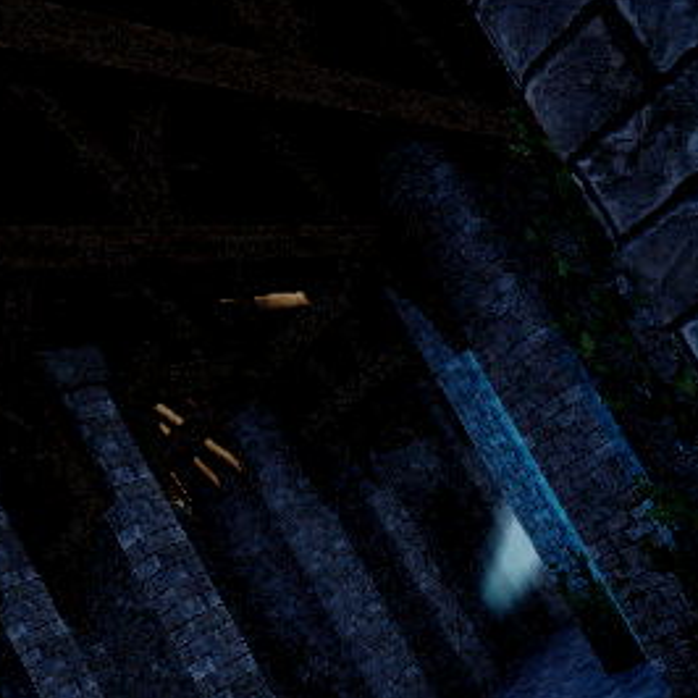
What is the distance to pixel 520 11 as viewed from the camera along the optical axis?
68.3 inches

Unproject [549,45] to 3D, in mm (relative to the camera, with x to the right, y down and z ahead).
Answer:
(409, -596, 1701)

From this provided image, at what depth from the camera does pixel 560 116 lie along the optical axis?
67.4 inches

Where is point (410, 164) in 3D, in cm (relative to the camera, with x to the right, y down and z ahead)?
(83, -220, 1054)

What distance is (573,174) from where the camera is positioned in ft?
5.72

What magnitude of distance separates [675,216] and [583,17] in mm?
424

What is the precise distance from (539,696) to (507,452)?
15.7 feet

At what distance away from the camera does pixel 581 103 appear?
167cm

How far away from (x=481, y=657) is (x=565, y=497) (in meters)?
9.66

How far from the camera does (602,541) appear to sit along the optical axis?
9437mm

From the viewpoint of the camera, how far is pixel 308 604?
17802 millimetres

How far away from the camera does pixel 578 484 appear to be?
956 centimetres

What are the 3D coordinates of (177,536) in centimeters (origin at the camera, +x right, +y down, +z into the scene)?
(-183, 211, 962)

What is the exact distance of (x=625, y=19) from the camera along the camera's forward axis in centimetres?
159

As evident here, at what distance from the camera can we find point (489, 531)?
20.9 m

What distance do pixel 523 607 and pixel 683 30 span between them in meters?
19.8
